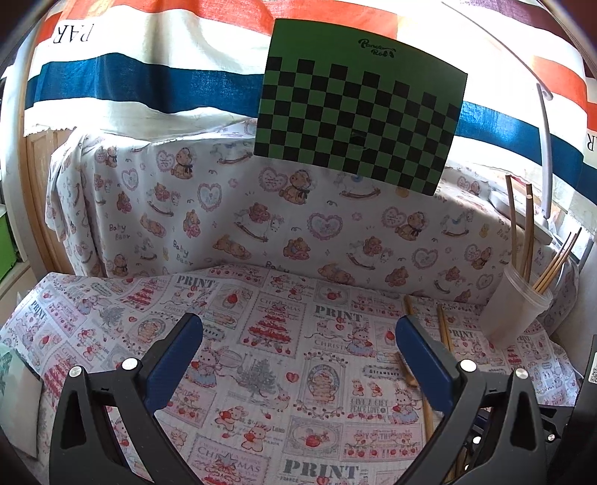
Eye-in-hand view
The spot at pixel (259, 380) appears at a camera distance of 0.161 m.
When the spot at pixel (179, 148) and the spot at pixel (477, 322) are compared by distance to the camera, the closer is the spot at pixel (179, 148).
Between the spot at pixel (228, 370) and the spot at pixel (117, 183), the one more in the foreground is the spot at pixel (228, 370).
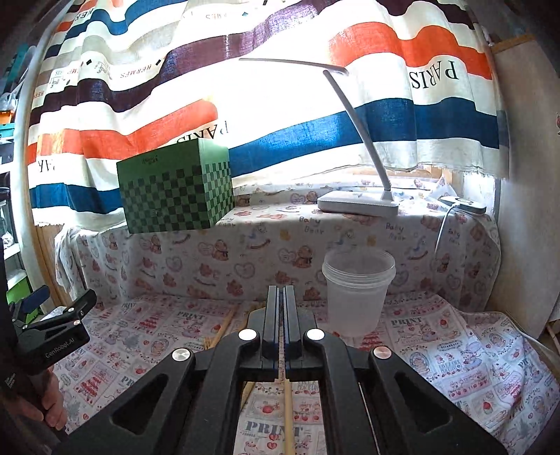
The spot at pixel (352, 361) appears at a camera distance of 0.063 m.
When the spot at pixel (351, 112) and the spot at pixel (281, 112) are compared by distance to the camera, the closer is the spot at pixel (351, 112).
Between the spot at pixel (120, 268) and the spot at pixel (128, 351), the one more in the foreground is the spot at pixel (128, 351).
